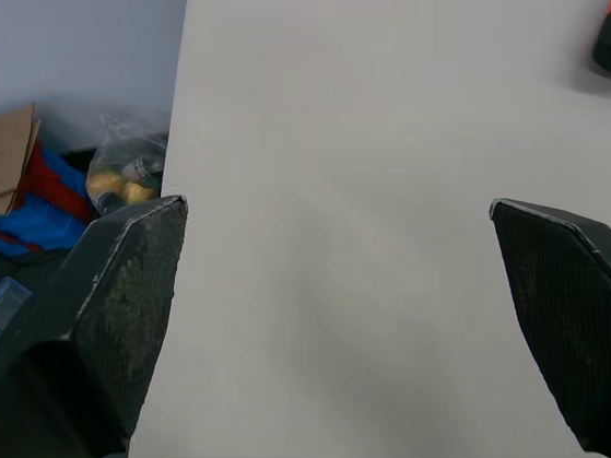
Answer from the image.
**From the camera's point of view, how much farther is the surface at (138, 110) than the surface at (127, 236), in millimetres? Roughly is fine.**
779 mm

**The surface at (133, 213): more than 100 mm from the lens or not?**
nope

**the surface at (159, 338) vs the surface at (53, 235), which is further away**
the surface at (53, 235)

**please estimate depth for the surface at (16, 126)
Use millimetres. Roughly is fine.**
847 mm

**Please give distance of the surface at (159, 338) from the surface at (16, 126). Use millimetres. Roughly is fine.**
961 mm

